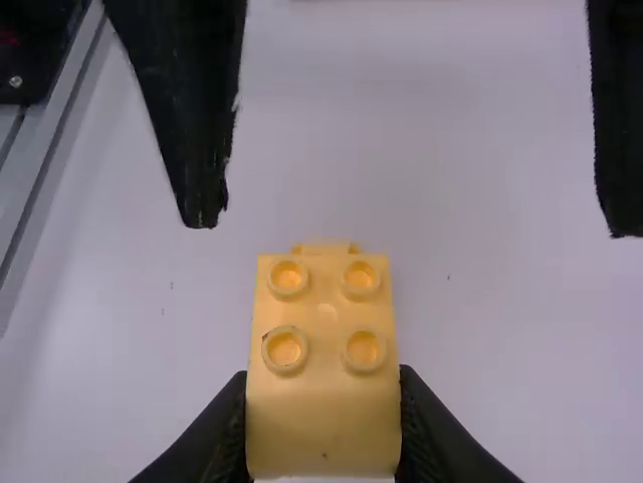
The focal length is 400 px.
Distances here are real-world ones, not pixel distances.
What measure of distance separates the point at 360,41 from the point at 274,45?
86mm

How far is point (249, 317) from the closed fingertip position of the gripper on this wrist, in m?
0.20

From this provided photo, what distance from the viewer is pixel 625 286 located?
284mm

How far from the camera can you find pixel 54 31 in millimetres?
355

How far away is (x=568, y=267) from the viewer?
0.957 ft

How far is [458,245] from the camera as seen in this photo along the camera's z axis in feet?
0.99

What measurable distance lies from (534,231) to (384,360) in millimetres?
272

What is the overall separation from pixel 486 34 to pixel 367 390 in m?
0.42

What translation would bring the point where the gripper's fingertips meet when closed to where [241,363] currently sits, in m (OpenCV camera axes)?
(-0.057, 0.047, 0.179)

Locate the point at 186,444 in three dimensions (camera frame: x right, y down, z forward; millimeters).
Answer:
(-21, 31, 61)

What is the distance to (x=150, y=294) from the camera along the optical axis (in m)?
0.30

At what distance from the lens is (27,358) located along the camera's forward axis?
0.28m

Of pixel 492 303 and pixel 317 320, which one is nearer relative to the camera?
pixel 317 320

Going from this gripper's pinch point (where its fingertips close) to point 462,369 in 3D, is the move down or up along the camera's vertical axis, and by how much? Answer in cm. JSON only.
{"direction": "down", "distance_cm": 4.9}

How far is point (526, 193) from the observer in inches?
12.51

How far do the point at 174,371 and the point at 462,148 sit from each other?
28.9 centimetres

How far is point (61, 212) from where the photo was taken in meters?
0.33

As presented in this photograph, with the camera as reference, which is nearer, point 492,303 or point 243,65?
point 492,303

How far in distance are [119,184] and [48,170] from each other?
0.06m

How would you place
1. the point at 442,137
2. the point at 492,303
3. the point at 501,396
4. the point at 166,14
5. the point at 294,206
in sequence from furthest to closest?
the point at 442,137
the point at 294,206
the point at 492,303
the point at 501,396
the point at 166,14

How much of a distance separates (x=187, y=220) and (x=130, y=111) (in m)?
0.34

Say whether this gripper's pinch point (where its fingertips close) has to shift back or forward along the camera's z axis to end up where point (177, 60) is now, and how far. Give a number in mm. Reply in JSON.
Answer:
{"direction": "back", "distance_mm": 21}

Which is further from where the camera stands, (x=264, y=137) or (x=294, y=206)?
(x=264, y=137)

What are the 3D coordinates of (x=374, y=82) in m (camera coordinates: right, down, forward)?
(0.049, -0.155, 0.372)

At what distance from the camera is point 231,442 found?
0.07 m

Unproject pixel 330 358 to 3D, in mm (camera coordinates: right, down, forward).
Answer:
(2, 24, 83)

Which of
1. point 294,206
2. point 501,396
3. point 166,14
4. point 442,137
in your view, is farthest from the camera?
point 442,137
